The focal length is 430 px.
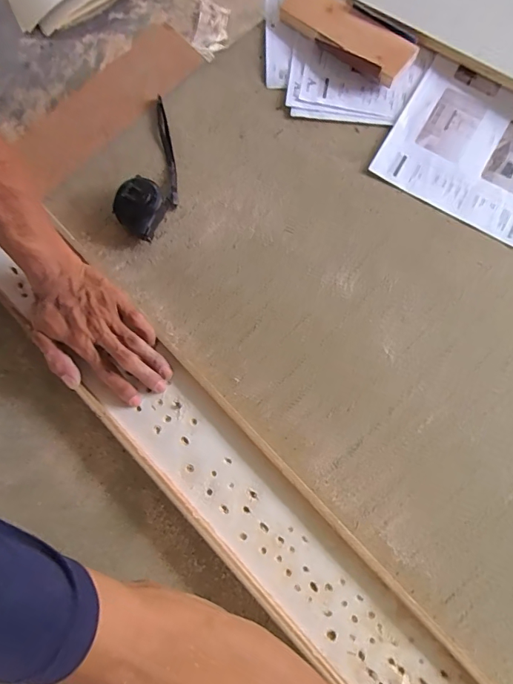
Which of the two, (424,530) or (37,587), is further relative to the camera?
(424,530)

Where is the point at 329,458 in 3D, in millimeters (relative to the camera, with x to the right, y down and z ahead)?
(83, 133, 488)

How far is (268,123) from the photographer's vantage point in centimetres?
56.7

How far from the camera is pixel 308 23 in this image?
1.901ft

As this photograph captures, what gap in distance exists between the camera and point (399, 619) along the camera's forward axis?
43.7 centimetres

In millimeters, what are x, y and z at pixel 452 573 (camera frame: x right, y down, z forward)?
(211, 249, 461)

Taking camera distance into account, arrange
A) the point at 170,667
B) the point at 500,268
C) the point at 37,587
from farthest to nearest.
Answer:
the point at 500,268 > the point at 170,667 > the point at 37,587

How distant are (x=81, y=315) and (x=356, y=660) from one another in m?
0.453

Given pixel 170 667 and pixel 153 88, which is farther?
pixel 153 88

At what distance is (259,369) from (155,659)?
294 mm

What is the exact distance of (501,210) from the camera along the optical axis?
541 millimetres

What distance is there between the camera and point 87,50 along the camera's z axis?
5.061ft

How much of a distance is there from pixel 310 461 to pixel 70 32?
1769 mm

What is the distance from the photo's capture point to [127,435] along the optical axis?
47.0 centimetres

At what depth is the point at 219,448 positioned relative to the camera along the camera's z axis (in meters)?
0.473

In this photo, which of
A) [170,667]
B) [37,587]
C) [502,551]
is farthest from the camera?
[502,551]

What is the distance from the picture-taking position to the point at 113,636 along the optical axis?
0.889 feet

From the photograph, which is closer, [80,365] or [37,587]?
[37,587]

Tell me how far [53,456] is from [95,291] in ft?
0.635

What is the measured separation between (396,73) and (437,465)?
19.44 inches

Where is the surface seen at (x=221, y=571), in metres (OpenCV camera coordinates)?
(-0.038, 0.249, 0.464)

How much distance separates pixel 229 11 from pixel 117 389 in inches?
63.85

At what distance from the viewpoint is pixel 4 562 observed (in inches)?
9.57
